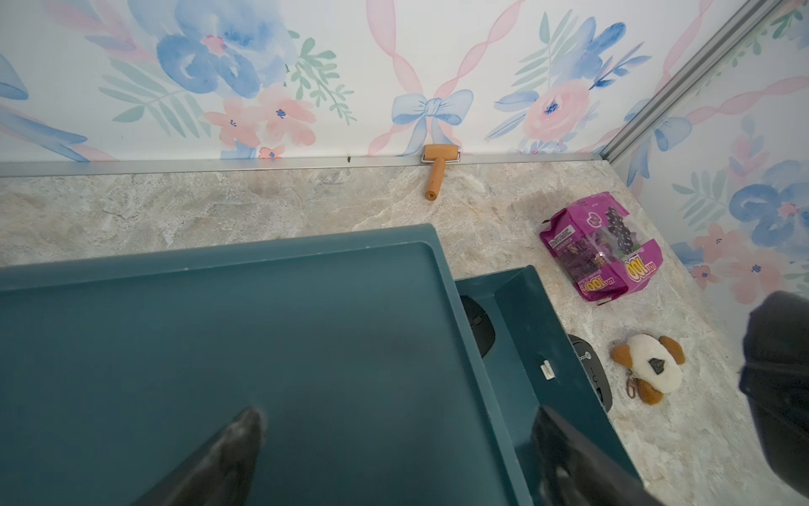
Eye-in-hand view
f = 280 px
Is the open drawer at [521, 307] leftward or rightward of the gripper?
right
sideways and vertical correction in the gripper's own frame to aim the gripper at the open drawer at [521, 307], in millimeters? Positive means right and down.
[131, 95]
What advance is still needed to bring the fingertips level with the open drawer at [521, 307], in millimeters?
187
